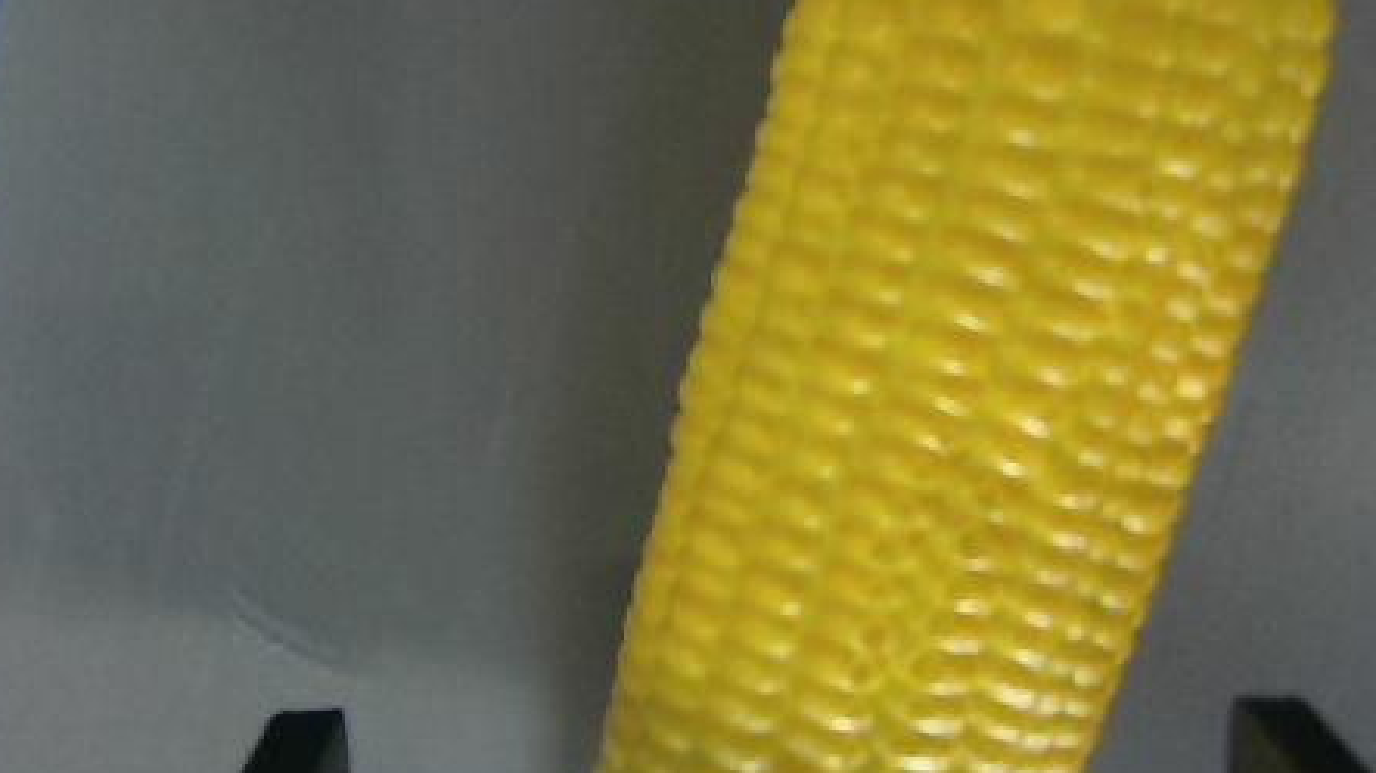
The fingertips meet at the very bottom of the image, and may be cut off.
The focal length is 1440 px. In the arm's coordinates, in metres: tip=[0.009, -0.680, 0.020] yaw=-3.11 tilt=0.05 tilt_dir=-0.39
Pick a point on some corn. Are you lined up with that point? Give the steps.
Corn: pixel (1051, 63)
Where the gripper would land: (775, 738)
Error right in the image ≈ 0.023 m
Error up in the image ≈ 0.074 m
Image right, in the arm's axes = (cos(yaw), sin(yaw)) = (cos(-3.11), sin(-3.11)) = (-1.000, -0.032)
Image up, in the arm's axes = (-sin(yaw), cos(yaw)) = (0.032, -1.000)
Move = error right * image right + error up * image up = 0.023 * (-1.000, -0.032) + 0.074 * (0.032, -1.000) = (-0.021, -0.075) m
Target = tip + move = (0.009, -0.680) + (-0.021, -0.075) = (-0.012, -0.755) m
Distance to move = sqrt((-0.021)^2 + (-0.075)^2) = 0.078 m
Lined up (within 0.02 m)? 0.078 >= 0.02, so no
